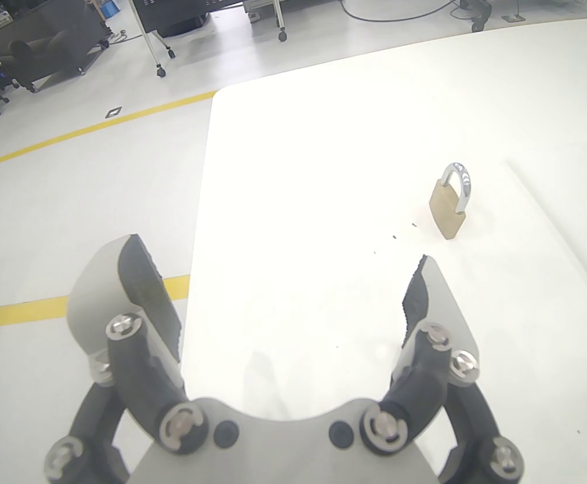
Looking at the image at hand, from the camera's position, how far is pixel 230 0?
2214 millimetres

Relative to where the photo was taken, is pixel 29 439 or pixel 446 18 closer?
pixel 29 439

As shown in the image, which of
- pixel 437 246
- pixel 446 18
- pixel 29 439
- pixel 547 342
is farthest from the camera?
pixel 446 18

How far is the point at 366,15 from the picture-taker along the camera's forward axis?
228.7 centimetres

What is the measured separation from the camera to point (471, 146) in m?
0.31

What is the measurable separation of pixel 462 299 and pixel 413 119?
9.48 inches

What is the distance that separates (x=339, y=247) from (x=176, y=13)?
2889mm

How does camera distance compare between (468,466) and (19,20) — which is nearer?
(468,466)

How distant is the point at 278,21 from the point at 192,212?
6.512 feet

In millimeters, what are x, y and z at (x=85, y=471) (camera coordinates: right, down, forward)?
(-50, 55, 61)

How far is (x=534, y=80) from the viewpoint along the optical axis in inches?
13.82

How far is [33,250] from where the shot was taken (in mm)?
1416

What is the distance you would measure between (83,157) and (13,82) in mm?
2637

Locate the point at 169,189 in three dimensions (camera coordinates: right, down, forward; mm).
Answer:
(-668, -283, 1469)

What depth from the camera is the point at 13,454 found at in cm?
82.7

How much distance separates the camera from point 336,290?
9.65 inches

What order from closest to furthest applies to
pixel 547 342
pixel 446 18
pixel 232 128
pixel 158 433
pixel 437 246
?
pixel 158 433
pixel 547 342
pixel 437 246
pixel 232 128
pixel 446 18

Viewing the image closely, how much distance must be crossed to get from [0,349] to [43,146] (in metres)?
1.71

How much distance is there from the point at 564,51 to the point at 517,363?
1.551ft

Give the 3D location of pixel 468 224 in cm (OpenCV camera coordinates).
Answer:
(16.2, -1.7, 25.5)

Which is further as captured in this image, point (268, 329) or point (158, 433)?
point (268, 329)

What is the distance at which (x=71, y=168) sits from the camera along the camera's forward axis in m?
1.79

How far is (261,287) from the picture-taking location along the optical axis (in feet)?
0.86
